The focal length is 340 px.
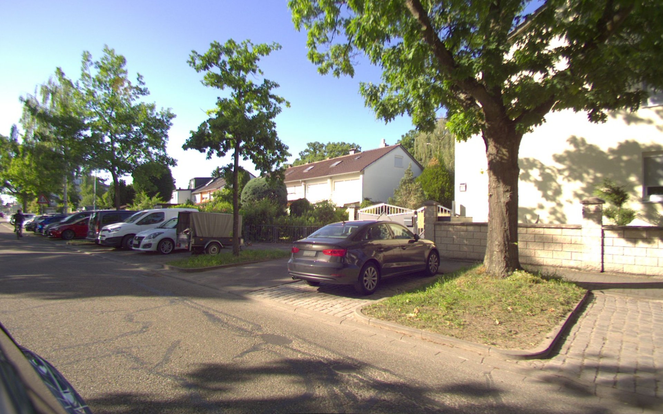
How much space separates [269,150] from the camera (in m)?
12.3

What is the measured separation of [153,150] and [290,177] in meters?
22.1

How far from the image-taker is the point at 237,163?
37.3 feet

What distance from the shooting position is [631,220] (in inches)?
355

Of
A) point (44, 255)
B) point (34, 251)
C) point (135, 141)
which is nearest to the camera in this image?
point (44, 255)

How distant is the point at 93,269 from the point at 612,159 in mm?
15341

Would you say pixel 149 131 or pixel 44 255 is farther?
pixel 149 131

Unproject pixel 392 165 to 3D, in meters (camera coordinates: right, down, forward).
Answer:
(6.35, -3.77, 33.09)

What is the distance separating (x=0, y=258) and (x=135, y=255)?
3.96 meters

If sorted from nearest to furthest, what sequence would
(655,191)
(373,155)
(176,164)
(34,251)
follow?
(655,191), (34,251), (176,164), (373,155)

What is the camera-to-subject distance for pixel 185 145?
12.1 metres

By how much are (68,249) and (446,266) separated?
54.8ft

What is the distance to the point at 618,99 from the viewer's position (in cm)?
584

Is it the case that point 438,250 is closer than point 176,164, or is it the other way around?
point 438,250

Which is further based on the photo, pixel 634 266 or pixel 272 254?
pixel 272 254

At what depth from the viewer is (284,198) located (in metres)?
30.2

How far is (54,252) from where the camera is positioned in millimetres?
14002

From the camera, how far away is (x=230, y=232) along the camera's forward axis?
1130 cm

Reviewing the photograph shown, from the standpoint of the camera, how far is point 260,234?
63.5ft

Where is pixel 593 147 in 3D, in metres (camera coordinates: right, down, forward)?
(8.29, -1.76, 10.69)

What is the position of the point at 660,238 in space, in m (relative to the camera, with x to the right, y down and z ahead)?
(7.45, 0.71, 7.69)

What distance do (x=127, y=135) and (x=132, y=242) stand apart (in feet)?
25.6

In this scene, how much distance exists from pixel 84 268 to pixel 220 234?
4361 millimetres
